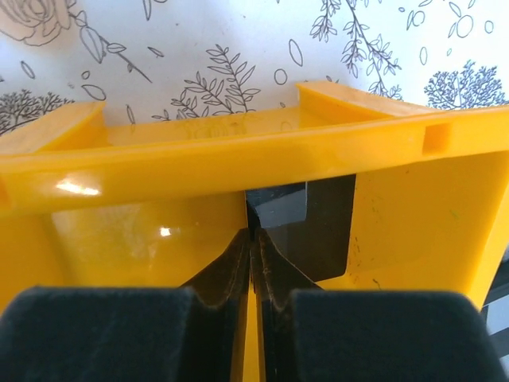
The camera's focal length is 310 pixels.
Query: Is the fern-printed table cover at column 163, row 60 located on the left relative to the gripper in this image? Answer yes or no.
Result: yes
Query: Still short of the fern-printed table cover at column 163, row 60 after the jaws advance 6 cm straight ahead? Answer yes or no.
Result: no
